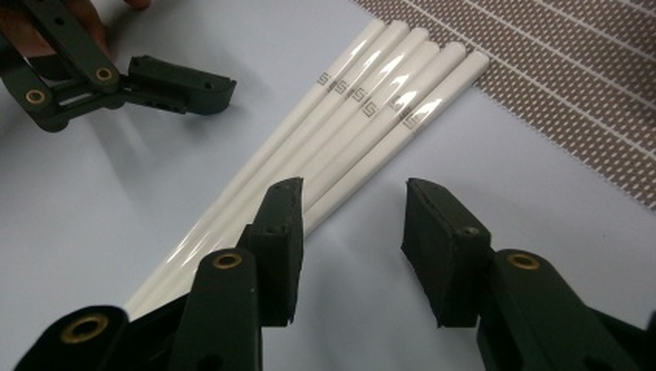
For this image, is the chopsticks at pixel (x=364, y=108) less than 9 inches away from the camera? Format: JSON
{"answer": true}
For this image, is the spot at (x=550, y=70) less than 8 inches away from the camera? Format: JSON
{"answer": true}
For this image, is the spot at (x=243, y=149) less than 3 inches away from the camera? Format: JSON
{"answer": false}
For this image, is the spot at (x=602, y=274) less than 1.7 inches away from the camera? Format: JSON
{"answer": false}
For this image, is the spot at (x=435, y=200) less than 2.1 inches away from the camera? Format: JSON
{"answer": false}
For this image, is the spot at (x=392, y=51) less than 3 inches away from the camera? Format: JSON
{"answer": false}
